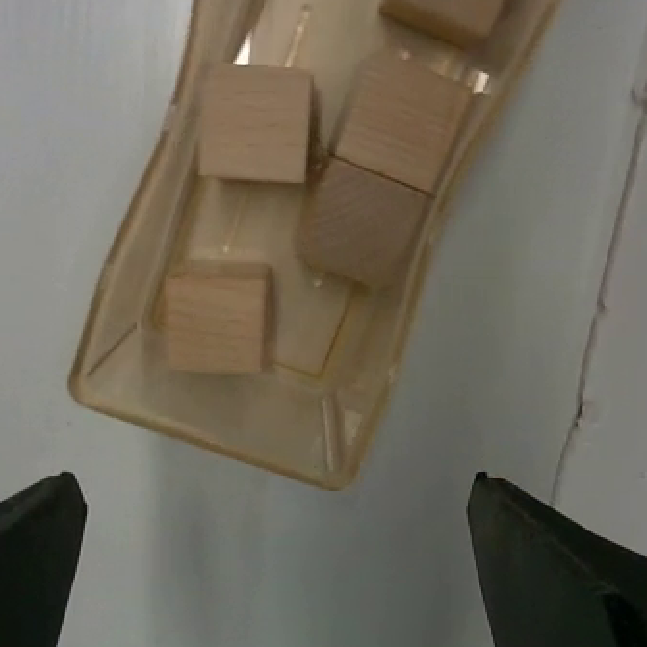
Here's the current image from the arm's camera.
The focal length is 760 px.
Moving left or right — which one takes the gripper toward the plain light tan wooden cube at pixel (364, 216)?
Answer: Right.
The plain light tan wooden cube at pixel (364, 216) won't move. To reach it, does the small cube at pixel (253, 104) go up or down in the image?
Answer: Down.
Taking the plain light tan wooden cube at pixel (364, 216) as the fixed target, in which direction, right or left, must the small cube at pixel (253, 104) travel within the frame?
Answer: Right.
